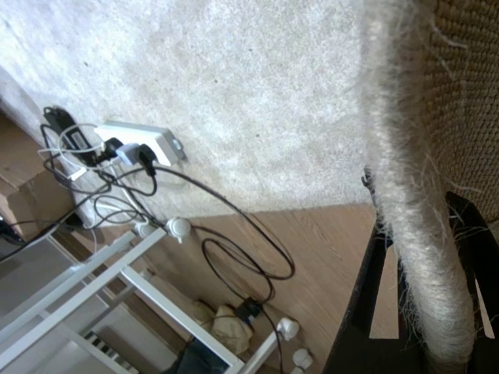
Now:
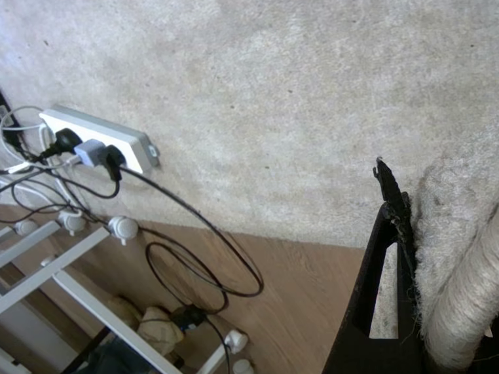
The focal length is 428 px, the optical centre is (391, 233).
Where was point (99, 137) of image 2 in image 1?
[134, 139]
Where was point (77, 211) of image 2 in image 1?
[145, 218]
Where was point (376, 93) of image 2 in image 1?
[312, 28]
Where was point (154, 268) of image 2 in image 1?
[212, 265]
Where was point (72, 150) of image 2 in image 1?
[116, 154]
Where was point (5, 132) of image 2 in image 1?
[82, 155]
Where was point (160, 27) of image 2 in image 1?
[148, 20]
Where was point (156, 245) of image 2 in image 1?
[208, 241]
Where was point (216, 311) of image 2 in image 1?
[265, 299]
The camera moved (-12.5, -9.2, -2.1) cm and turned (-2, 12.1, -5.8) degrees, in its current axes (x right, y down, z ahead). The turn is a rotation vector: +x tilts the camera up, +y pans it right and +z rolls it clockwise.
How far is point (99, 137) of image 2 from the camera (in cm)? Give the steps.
Match in image 1: (134, 139)
Lens distortion: small
With the camera's turn undone = (134, 139) rotated by (2, -12.1, 5.8) degrees = (2, 70)
Disparity in x = 2 - 99 = -97 px
Pixels from centre = 2 - 391 = -389 px
Depth = (focal length · move right - pixels from centre · move ahead) / disparity = (428 · (-12.5) - (-389) · (-2.1)) / (-97) = (-5350 - 816.9) / (-97) = -6166.9 / (-97) = 63.6 cm
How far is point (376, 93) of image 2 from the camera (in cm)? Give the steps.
Match in image 1: (312, 28)
Lens distortion: small
With the camera's turn undone = (312, 28) rotated by (2, -12.1, 5.8) degrees = (235, -16)
Disparity in x = 235 - 376 = -141 px
Pixels from centre = 235 - 391 = -156 px
Depth = (focal length · move right - pixels from centre · move ahead) / disparity = (428 · (-12.5) - (-156) · (-2.1)) / (-141) = (-5350 - 327.6) / (-141) = -5677.6 / (-141) = 40.3 cm
